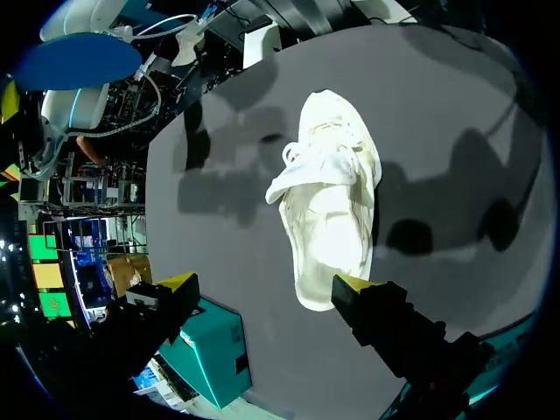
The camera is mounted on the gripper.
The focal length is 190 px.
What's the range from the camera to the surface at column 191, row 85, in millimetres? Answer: ~1850 mm
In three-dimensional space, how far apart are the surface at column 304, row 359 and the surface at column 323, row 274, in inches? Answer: ~10 in
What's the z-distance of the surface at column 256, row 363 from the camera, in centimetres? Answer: ~36 cm
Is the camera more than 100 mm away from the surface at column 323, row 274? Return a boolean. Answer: True
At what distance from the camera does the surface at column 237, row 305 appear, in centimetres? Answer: ~38 cm
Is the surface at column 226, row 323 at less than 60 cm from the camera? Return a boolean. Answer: True
